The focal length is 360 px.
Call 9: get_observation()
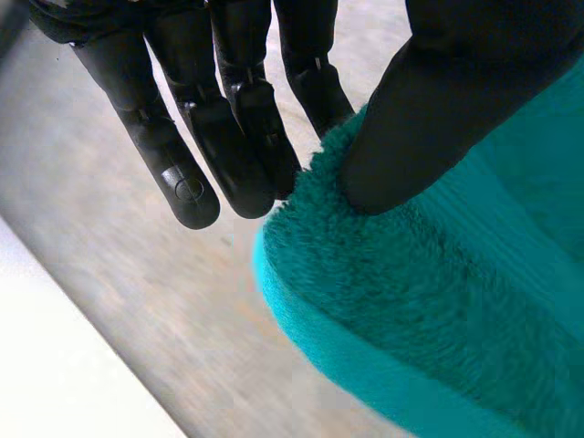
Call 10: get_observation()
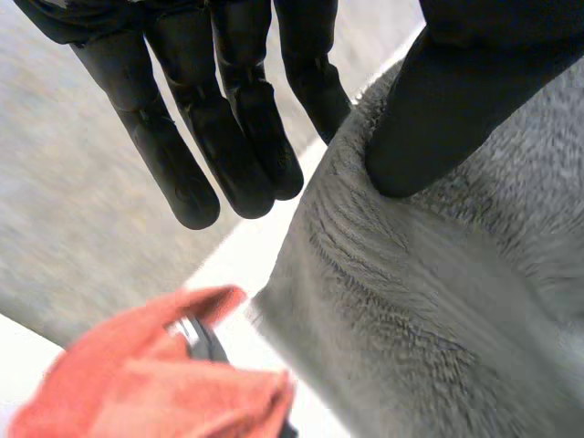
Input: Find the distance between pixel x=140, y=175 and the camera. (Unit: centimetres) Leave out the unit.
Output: 62.8
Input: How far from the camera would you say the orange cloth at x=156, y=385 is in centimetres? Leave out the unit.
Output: 32.4
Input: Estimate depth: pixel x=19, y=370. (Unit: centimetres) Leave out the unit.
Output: 54.0
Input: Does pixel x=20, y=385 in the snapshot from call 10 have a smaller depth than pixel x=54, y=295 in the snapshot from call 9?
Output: Yes
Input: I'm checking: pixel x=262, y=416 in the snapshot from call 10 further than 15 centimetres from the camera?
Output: Yes
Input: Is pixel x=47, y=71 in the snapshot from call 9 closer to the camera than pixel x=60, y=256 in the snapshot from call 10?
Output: No
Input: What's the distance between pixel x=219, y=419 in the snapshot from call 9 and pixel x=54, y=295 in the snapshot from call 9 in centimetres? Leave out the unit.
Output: 48.8
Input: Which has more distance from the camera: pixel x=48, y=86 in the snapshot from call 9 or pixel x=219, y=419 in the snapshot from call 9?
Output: pixel x=48, y=86 in the snapshot from call 9
